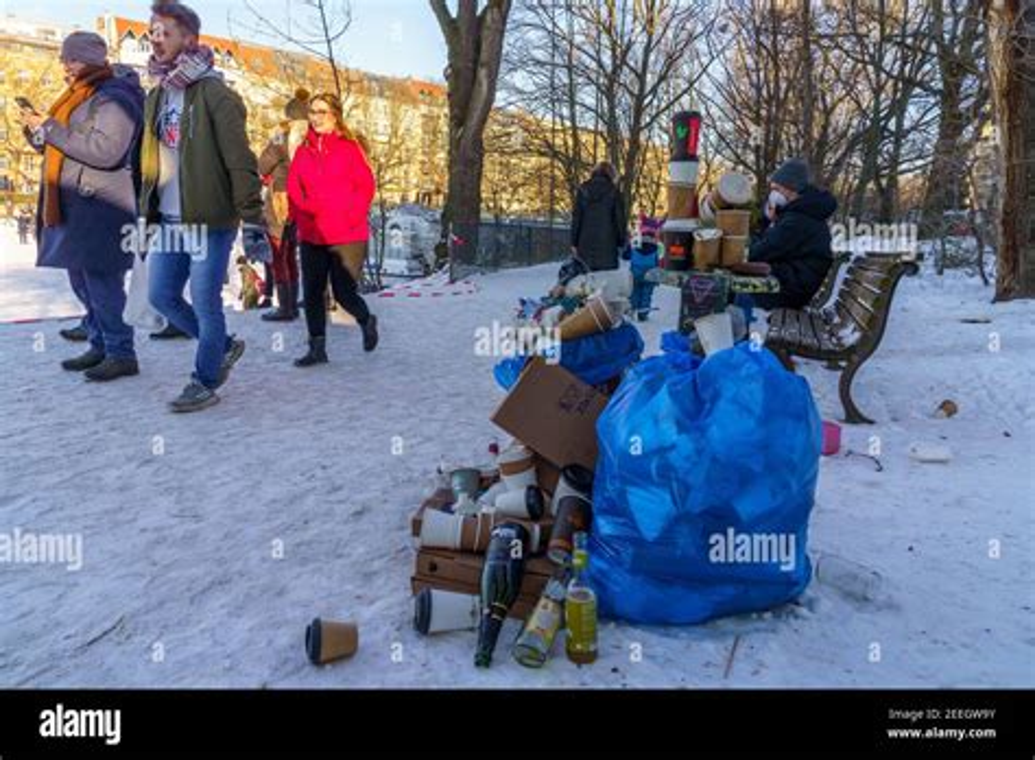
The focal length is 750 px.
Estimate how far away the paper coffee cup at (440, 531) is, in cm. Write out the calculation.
Edge pixels: (420, 527), (462, 527)
Real span ≈ 13.8 cm
Apparent span = 462 − 420 = 42 px
Distance from the camera = focal length × real span ÷ apparent span = 750 × 13.8 ÷ 42 = 246.4 cm
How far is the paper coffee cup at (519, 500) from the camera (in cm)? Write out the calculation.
Edge pixels: (494, 502), (545, 502)
Real span ≈ 18.0 cm
Apparent span = 545 − 494 = 51 px
Distance from the camera = focal length × real span ÷ apparent span = 750 × 18.0 ÷ 51 = 264.7 cm
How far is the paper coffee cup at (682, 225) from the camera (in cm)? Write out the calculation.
Edge pixels: (662, 225), (698, 225)
Real span ≈ 23.0 cm
Apparent span = 698 − 662 = 36 px
Distance from the camera = focal length × real span ÷ apparent span = 750 × 23.0 ÷ 36 = 479.2 cm
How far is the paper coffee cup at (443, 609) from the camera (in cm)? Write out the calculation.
Edge pixels: (414, 611), (479, 611)
Real span ≈ 19.2 cm
Apparent span = 479 − 414 = 65 px
Distance from the camera = focal length × real span ÷ apparent span = 750 × 19.2 ÷ 65 = 221.5 cm
